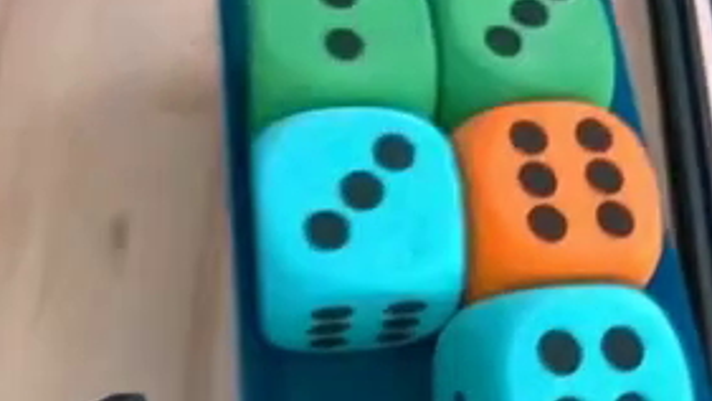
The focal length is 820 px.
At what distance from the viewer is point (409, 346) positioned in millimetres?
373

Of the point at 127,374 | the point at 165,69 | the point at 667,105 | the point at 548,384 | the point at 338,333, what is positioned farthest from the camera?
the point at 667,105

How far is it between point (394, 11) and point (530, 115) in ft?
0.241

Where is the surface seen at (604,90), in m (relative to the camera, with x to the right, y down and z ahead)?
(0.108, -0.047, 0.361)

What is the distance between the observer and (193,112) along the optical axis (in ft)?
1.375

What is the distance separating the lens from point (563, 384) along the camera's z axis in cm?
28.7

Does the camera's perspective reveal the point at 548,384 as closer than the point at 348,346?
Yes

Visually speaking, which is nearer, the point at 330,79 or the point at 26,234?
the point at 330,79

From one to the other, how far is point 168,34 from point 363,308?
20.5cm

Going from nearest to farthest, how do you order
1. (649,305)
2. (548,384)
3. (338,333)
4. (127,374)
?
(548,384)
(649,305)
(338,333)
(127,374)

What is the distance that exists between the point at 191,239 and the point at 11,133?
0.100m

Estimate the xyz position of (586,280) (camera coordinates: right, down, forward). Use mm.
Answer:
(90, 31, 315)

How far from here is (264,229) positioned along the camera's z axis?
1.007 feet

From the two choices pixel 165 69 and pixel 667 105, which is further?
pixel 667 105

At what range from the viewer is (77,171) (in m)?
0.396

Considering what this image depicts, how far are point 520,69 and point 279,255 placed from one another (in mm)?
134

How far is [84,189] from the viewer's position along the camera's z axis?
392 mm

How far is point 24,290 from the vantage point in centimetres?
36.5

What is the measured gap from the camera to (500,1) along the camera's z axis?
370mm

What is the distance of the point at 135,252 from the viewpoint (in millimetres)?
381

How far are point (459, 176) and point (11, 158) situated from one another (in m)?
0.212

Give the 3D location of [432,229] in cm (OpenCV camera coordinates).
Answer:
(2.9, 1.1, 31.2)

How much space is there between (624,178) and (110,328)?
0.228 metres
